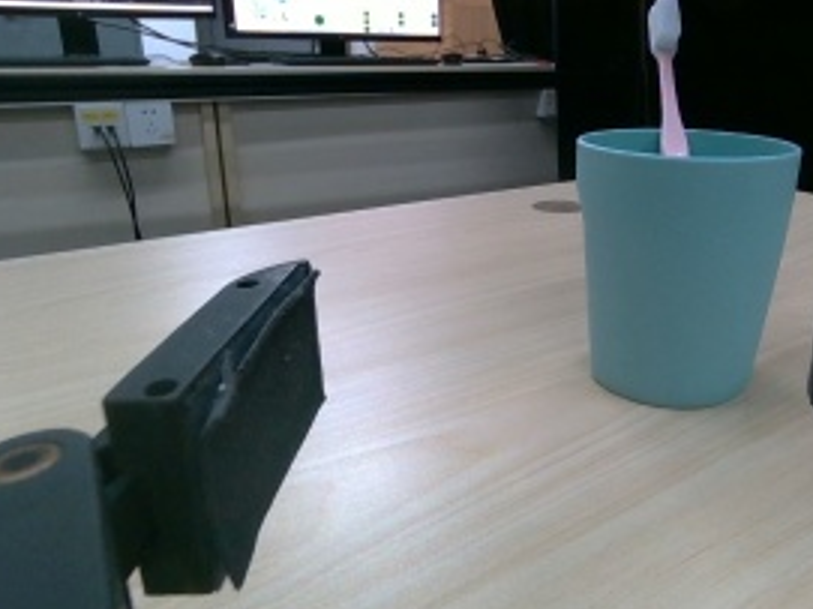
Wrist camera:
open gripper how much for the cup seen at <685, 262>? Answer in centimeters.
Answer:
7.1 centimetres
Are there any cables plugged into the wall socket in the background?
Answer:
Yes, dark cables are plugged into it.
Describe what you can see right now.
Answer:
A teal cup holding a pink and white toothbrush stands on a light wood-grain table, with a black gripper finger in the foreground and monitors on a desk behind.
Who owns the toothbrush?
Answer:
Can't tell from the photo.
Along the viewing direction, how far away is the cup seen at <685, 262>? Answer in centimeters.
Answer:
23.4 centimetres
